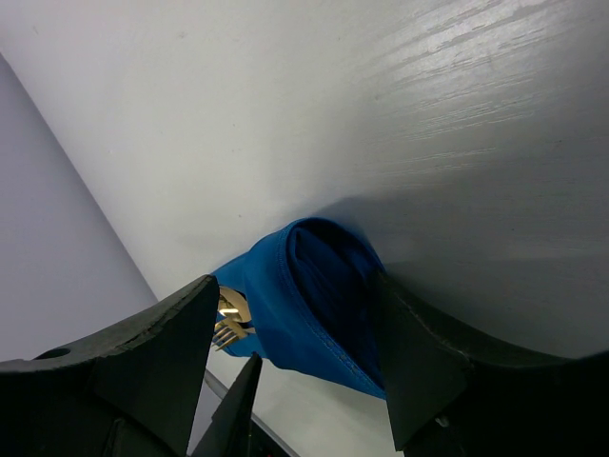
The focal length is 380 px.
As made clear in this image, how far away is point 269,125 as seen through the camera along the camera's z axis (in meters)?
0.16

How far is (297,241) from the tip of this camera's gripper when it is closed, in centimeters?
1.9

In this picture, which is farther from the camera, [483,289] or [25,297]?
[25,297]

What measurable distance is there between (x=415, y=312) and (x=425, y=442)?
0.098 feet

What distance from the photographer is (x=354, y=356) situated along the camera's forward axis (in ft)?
0.45

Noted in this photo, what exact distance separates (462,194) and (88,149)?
1.692 ft

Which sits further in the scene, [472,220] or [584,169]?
[472,220]

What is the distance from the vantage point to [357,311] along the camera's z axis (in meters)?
0.14

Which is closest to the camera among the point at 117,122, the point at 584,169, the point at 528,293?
the point at 584,169

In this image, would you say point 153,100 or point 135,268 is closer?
point 153,100

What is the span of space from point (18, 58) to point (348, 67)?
637mm

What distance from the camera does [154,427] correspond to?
0.09m

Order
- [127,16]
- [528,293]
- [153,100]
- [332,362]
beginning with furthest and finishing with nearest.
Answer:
1. [153,100]
2. [127,16]
3. [332,362]
4. [528,293]

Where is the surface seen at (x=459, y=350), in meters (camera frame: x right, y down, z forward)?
(0.029, 0.023, 0.072)

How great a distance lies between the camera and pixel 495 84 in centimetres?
8.2

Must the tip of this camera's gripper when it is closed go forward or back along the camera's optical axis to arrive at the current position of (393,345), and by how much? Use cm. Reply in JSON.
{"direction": "back", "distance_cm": 3.9}

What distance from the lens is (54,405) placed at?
0.05 m

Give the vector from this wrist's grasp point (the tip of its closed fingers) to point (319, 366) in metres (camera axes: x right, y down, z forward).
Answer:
(0.011, 0.041, 0.018)

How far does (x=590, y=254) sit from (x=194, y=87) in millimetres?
177

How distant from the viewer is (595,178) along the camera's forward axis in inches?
3.01

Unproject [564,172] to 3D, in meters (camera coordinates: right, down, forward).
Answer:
(0.056, -0.013, 0.080)

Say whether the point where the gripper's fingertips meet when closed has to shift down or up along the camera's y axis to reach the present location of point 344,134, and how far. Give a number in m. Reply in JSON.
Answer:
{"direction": "up", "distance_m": 0.051}

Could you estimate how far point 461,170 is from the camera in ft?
0.33

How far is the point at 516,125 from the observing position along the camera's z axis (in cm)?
8.3

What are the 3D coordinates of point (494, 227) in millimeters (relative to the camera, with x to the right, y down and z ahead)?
(51, -1, 101)

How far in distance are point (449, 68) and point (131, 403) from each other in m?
0.10

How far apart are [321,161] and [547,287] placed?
8.3cm
